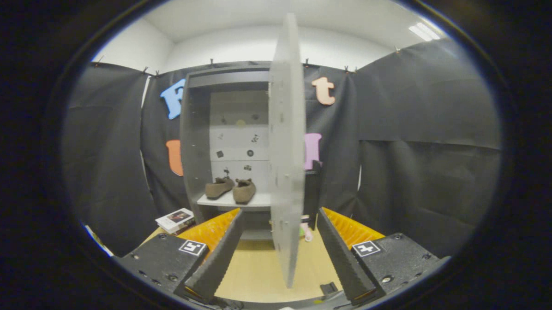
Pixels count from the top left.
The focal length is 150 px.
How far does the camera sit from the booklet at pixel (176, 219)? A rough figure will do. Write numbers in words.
Sixty-six centimetres
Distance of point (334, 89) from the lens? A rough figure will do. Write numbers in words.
One hundred seven centimetres
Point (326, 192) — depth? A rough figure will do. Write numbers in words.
One hundred sixteen centimetres
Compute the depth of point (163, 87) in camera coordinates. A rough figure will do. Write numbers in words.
Ninety-five centimetres
